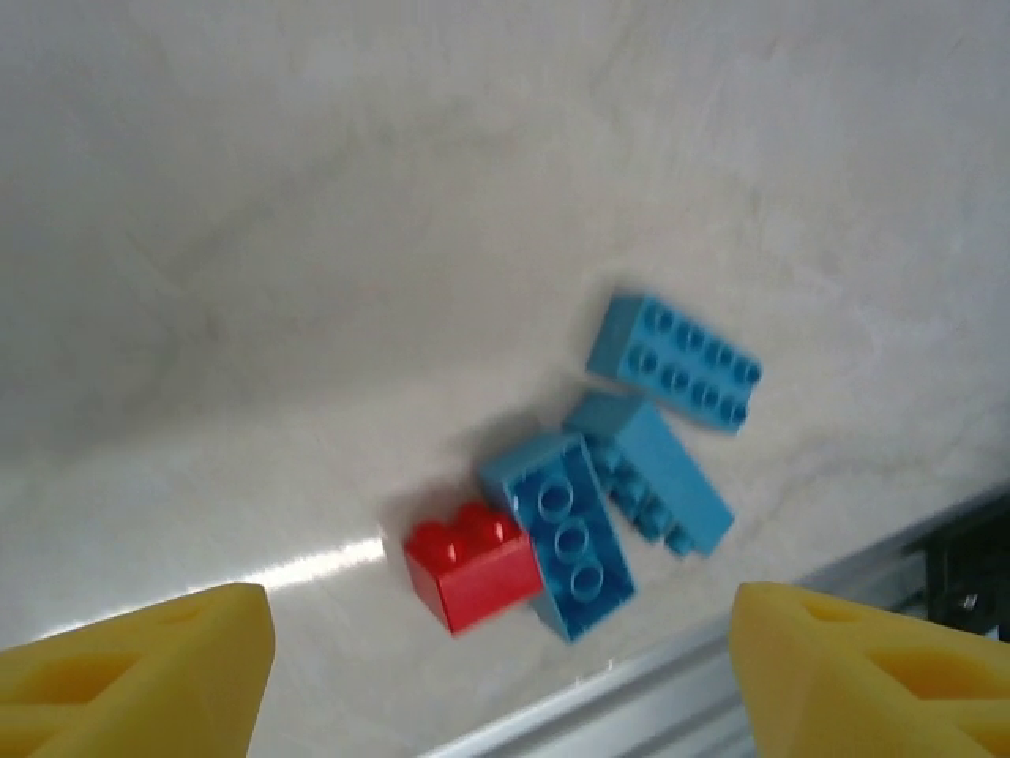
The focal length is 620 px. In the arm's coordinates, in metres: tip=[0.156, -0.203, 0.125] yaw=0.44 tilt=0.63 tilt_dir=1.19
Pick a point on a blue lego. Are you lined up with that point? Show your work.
Blue lego: pixel (650, 348)
Going straight down, the gripper lands at: (329, 486)
Gap right in the picture ≈ 0.103 m
Gap up in the picture ≈ 0.041 m
Picture right, in the arm's axes = (cos(yaw), sin(yaw)) = (cos(0.44), sin(0.44)) = (0.905, 0.426)
Picture up, in the arm's axes = (-sin(yaw), cos(yaw)) = (-0.426, 0.905)
Move = gap right × picture right + gap up × picture up = 0.103 × (0.905, 0.426) + 0.041 × (-0.426, 0.905) = (0.076, 0.081) m
New position = tip + move = (0.156, -0.203) + (0.076, 0.081) = (0.232, -0.122) m
Distance to move = √(0.076² + 0.081²) = 0.111 m
Lined up (within 0.02 m)? 0.111 ≥ 0.02, so no
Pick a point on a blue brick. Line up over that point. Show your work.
Blue brick: pixel (647, 472)
Going straight down, the gripper lands at: (329, 486)
Gap right in the picture ≈ 0.096 m
Gap up in the picture ≈ 0.000 m
Picture right, in the arm's axes = (cos(yaw), sin(yaw)) = (cos(0.44), sin(0.44)) = (0.905, 0.426)
Picture up, in the arm's axes = (-sin(yaw), cos(yaw)) = (-0.426, 0.905)
Move = gap right × picture right + gap up × picture up = 0.096 × (0.905, 0.426) + 0.000 × (-0.426, 0.905) = (0.087, 0.041) m
New position = tip + move = (0.156, -0.203) + (0.087, 0.041) = (0.243, -0.162) m
Distance to move = √(0.087² + 0.041²) = 0.096 m
Already lined up (within 0.02 m)? 0.096 ≥ 0.02, so no
